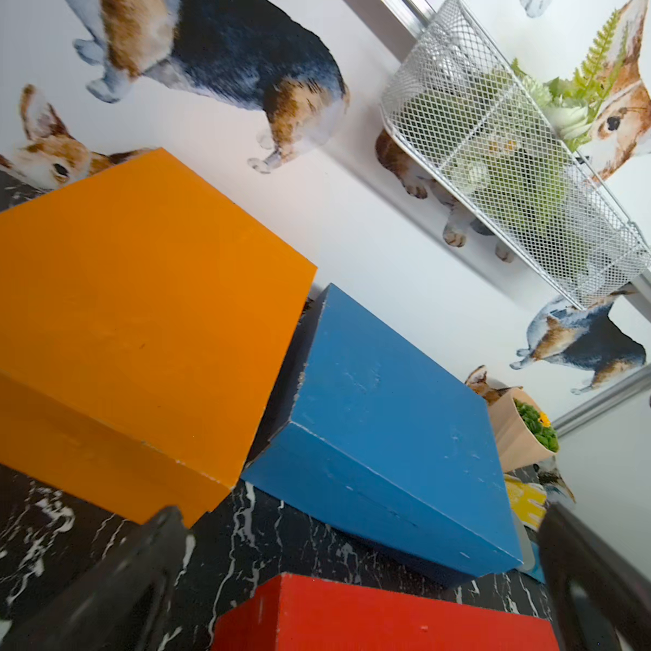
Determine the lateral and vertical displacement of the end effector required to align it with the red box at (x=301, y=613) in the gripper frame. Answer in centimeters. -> Left by 4.3 cm and down by 18.7 cm
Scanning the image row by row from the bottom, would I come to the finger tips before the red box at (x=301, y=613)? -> No
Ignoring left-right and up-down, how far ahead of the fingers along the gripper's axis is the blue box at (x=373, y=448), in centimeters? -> ~22.0 cm
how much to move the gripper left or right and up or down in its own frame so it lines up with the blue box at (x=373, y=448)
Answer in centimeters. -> Right by 0.9 cm and down by 19.7 cm
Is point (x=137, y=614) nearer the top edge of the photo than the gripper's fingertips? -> No
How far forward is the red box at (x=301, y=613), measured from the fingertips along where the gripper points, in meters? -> ~0.071 m
